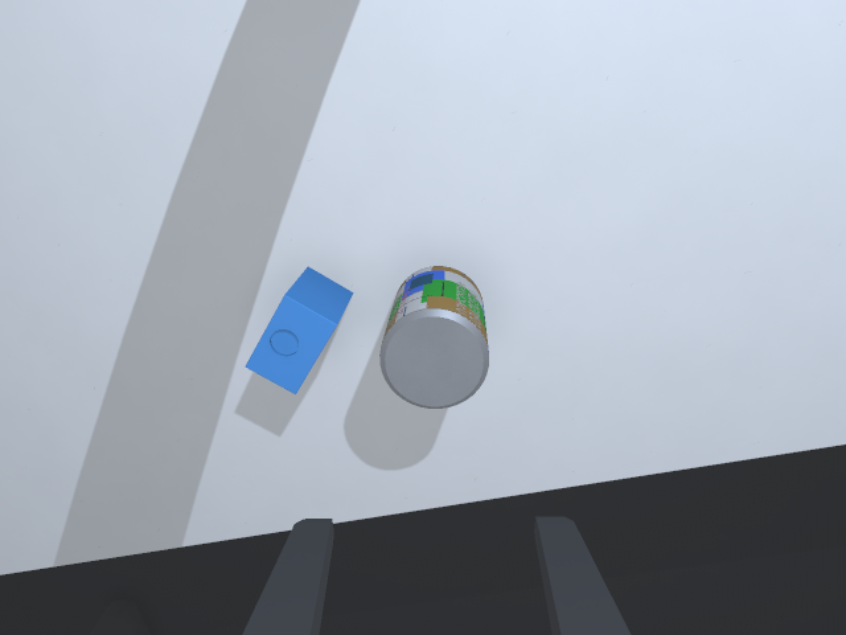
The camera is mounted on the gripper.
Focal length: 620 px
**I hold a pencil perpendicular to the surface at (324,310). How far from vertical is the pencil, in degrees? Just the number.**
89

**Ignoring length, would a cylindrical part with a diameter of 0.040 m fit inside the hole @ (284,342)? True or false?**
false

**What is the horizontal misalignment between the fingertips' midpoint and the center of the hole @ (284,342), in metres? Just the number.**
0.158

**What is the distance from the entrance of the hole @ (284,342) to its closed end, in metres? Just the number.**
0.003

